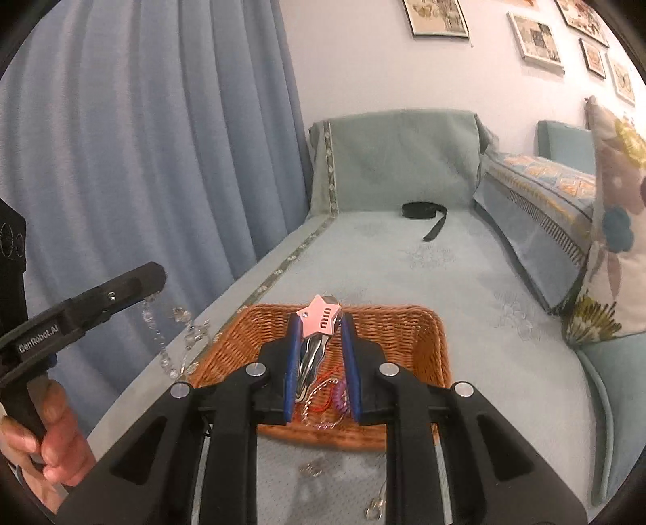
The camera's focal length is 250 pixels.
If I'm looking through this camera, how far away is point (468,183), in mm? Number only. 876
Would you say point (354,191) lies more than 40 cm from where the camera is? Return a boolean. true
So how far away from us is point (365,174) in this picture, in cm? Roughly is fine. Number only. 103
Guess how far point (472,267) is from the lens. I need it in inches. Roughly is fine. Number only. 19
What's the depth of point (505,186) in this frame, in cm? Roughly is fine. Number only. 61
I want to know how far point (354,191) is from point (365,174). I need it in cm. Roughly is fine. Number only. 9
